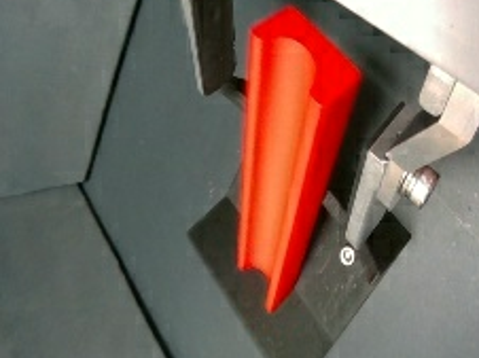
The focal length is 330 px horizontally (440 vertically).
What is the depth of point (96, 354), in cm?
33.3
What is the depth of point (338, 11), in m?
0.22
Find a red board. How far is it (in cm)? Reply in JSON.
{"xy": [302, 92], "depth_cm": 13.3}
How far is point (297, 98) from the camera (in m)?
0.14
